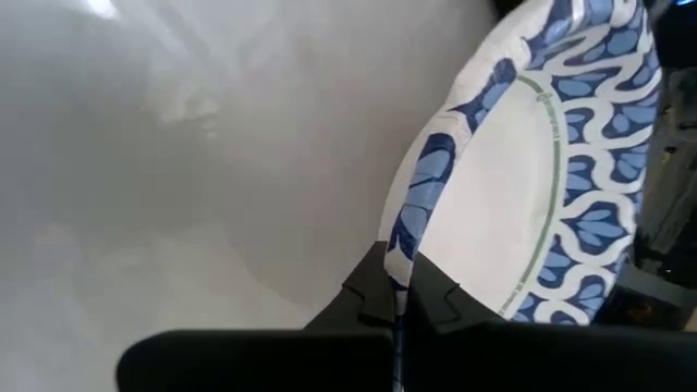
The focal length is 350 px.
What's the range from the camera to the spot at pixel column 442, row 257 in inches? 6.5 inches
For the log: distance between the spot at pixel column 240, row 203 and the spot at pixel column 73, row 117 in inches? 1.8 inches
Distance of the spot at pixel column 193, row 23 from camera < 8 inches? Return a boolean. true
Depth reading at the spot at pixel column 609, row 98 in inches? 6.3 inches
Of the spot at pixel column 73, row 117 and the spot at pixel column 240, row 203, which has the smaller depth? the spot at pixel column 73, row 117
